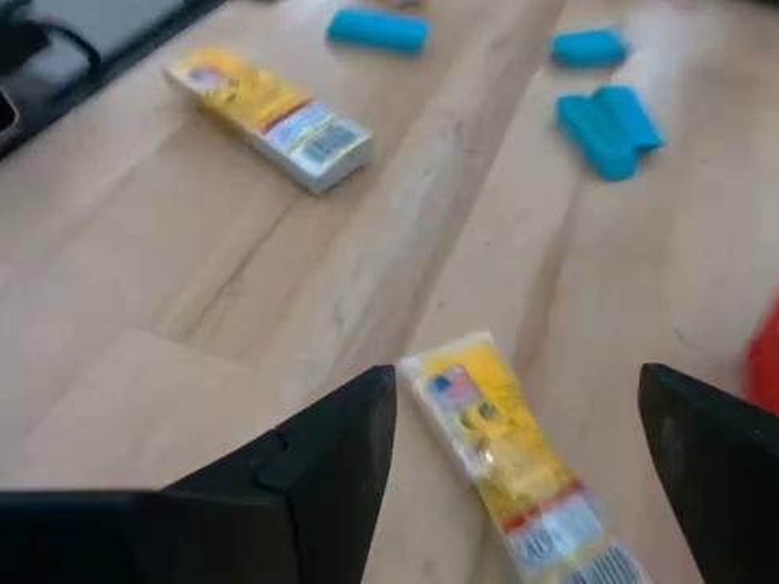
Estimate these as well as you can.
If the camera photo were rotated 180 degrees, which side of the small blue rectangular block at [591, 47] would the yellow packet at [466, 388] appear on: right or left?
=> right
If a tag for the gripper must sit beside it facing away from the small blue rectangular block at [591, 47], should it go on the gripper's right or left side?
=> left
Using a camera frame where z increases straight out from the lens, is the z value of the yellow packet at [466, 388] smaller than that of the small blue rectangular block at [591, 47]?
=> yes
